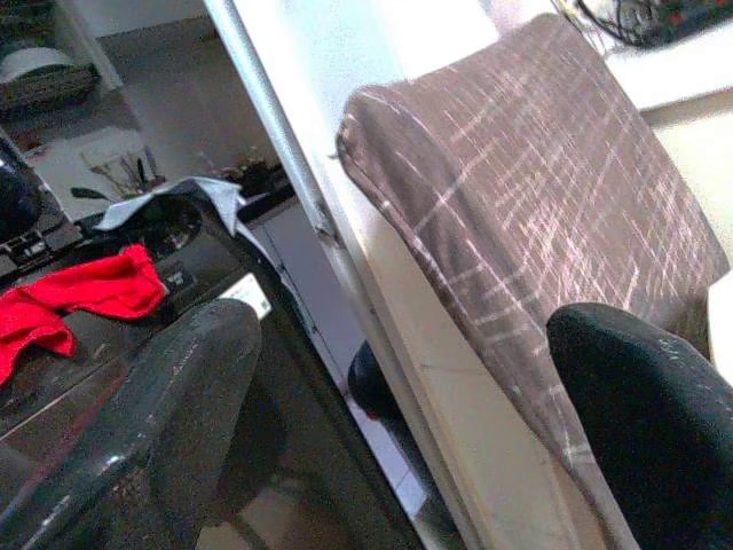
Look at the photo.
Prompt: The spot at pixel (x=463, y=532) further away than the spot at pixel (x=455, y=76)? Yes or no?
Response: Yes

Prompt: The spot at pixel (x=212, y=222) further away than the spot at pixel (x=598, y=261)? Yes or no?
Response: Yes

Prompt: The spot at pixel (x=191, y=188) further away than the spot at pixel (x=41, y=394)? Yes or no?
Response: Yes

